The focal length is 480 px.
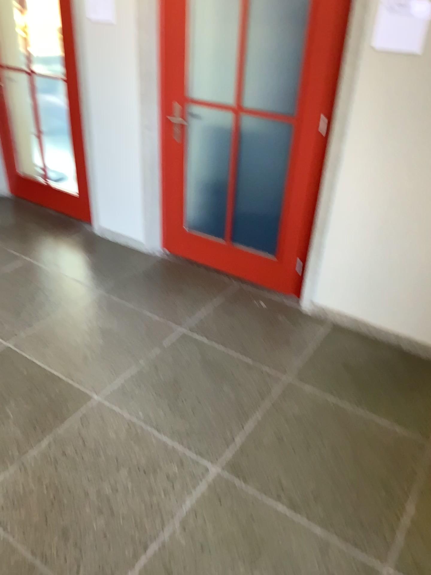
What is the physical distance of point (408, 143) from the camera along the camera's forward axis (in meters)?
2.29

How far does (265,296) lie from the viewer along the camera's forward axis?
3150 millimetres

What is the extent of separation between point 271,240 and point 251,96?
1456 millimetres

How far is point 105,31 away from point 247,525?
9.39ft

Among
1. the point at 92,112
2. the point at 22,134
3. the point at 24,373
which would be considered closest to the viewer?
the point at 24,373

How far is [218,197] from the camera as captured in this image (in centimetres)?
357

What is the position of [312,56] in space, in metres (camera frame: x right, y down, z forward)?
(0.49, -1.13, 2.40)

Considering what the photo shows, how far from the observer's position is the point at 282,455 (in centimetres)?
207

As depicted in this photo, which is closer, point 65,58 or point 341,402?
point 341,402

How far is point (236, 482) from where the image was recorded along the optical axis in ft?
6.37

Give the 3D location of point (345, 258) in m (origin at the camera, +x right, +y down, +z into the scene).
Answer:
(0.75, -0.13, 2.74)

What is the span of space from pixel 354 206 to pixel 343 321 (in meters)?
0.72

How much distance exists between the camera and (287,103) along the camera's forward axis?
11.9 feet

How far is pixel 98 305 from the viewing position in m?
2.98

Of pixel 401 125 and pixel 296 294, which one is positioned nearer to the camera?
pixel 401 125

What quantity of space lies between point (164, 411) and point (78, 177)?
7.05 ft

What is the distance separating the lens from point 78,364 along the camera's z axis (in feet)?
8.23

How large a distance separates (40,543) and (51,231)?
2597mm

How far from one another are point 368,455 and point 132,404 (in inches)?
43.2

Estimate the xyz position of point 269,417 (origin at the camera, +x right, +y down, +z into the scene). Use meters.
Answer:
(0.26, 0.64, 2.25)

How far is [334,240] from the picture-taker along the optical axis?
273cm

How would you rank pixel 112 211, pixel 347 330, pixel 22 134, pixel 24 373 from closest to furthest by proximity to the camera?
pixel 24 373 < pixel 347 330 < pixel 112 211 < pixel 22 134

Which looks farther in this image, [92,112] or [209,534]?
[92,112]
